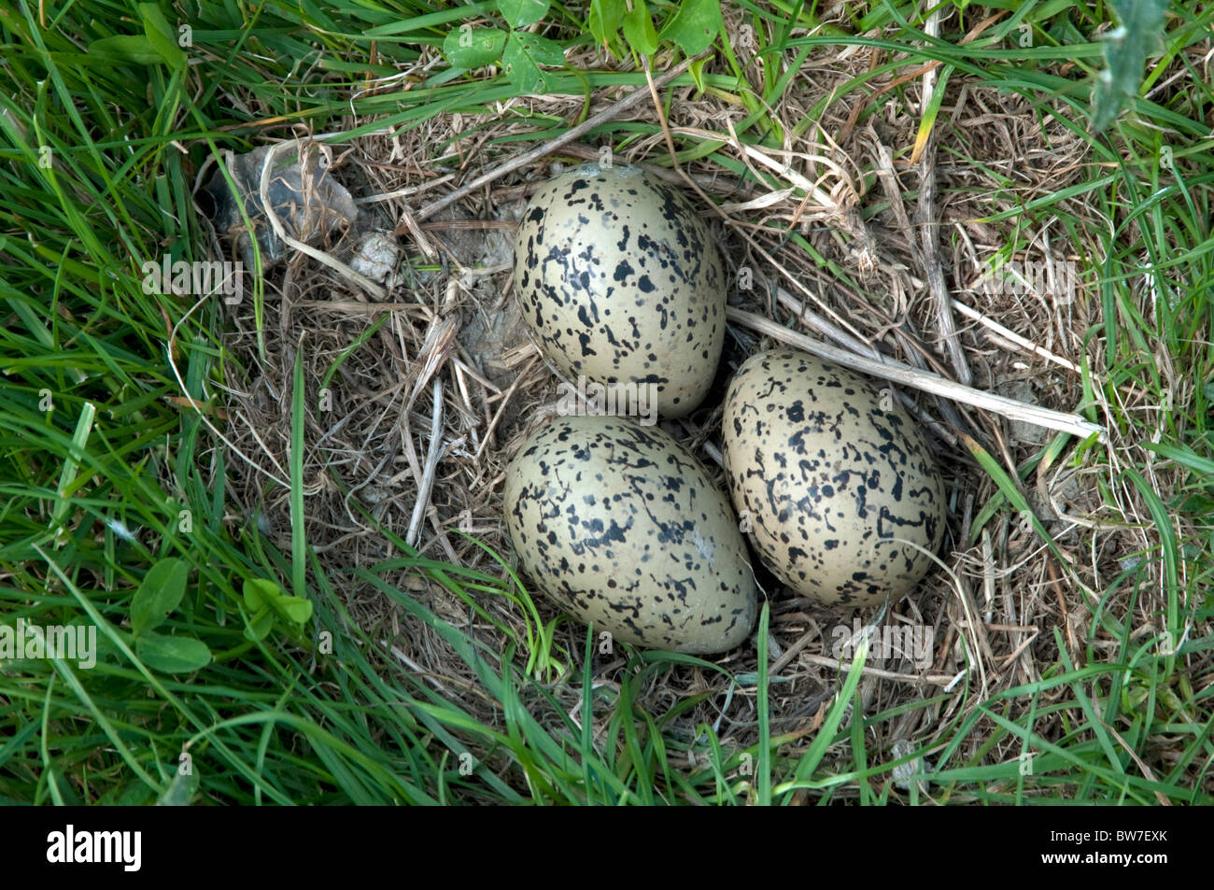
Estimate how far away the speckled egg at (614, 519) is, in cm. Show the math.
Edge pixels: (510, 537), (744, 538)
True span ≈ 3.9 cm
Span in the image = √((744 - 510)² + (538 - 537)²) = 234 px
Focal length ≈ 2610 px
Depth = focal length × true span / span in the image = 2610 × 3.9 / 234 = 43.5 cm
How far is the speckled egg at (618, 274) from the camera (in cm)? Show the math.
Edge pixels: (656, 178), (657, 412)
True span ≈ 4.0 cm
Span in the image = √((657 - 656)² + (412 - 178)²) = 234 px
Depth = focal length × true span / span in the image = 2610 × 4.0 / 234 = 44.6 cm
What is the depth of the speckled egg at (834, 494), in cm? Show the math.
Edge pixels: (832, 363), (832, 606)
True span ≈ 4.1 cm
Span in the image = 606 - 363 = 243 px
Depth = focal length × true span / span in the image = 2610 × 4.1 / 243 = 44.0 cm
